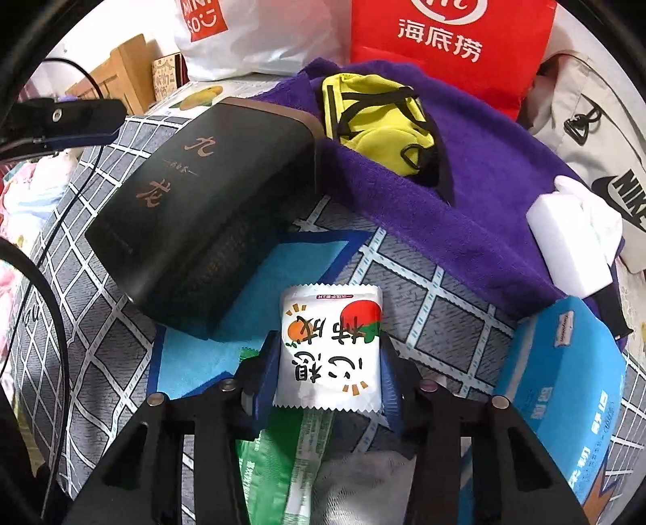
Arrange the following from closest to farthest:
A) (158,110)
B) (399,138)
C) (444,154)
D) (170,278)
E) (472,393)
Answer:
(170,278)
(472,393)
(399,138)
(444,154)
(158,110)

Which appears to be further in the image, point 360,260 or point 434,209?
point 360,260

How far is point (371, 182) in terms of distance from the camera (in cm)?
12.8

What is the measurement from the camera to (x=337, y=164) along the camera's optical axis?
0.130 metres

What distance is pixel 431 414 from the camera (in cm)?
6.2

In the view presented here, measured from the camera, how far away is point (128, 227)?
8.0 cm

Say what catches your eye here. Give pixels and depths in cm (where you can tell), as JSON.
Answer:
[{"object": "small white snack packet", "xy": [331, 351], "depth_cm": 10.6}, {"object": "white sponge block", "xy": [565, 250]}, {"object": "blue cloth", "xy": [259, 275], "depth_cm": 14.0}, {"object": "purple towel", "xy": [424, 210], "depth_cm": 12.0}]

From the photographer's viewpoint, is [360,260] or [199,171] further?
[360,260]

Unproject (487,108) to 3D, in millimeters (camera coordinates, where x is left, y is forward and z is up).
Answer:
(-176, 186, 183)

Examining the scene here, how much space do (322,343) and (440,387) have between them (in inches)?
2.15

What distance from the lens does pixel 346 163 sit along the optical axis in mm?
128

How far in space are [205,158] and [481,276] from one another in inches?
6.12

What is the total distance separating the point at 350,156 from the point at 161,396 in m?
0.141

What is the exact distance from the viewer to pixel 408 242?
0.471 feet

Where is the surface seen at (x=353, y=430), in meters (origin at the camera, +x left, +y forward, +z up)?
(-0.012, 0.104, -0.076)

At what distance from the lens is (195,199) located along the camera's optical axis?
0.280 feet

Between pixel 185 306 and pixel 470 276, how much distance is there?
14.8cm

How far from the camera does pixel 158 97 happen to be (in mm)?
501
